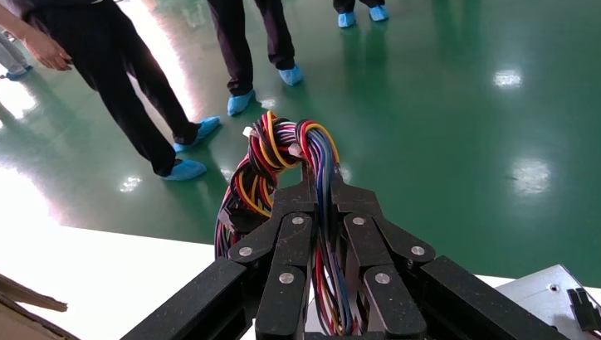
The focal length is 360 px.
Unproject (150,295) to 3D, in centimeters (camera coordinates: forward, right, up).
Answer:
(50.8, -21.3, -17.9)

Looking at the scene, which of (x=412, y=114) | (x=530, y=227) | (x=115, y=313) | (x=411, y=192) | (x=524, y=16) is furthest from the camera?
(x=524, y=16)

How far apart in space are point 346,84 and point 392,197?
2.963ft

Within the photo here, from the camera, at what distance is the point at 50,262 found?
615 millimetres

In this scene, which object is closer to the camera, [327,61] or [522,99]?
[522,99]

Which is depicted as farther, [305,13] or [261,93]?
[305,13]

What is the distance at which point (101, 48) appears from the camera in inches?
52.37

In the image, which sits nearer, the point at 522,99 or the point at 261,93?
the point at 522,99

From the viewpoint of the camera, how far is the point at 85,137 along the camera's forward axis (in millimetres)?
2542

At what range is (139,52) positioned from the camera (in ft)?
5.136

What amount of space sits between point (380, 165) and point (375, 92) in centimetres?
56.5

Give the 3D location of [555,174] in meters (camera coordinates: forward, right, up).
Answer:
(1.289, 0.908, -0.016)

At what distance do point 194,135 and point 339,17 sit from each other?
1414mm

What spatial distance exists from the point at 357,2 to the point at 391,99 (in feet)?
4.574

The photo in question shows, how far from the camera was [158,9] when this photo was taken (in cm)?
452.4

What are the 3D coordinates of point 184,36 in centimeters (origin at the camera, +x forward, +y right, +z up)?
(347.7, -112.1, 129.6)

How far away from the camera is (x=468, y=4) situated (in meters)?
2.364

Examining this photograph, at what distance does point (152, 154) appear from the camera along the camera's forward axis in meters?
1.698

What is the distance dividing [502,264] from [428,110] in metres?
0.832

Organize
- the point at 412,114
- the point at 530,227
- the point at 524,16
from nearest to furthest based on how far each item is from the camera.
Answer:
1. the point at 530,227
2. the point at 412,114
3. the point at 524,16

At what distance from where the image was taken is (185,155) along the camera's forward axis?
2012mm

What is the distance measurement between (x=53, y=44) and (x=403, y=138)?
4.551ft

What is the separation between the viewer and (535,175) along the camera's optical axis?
4.288 feet
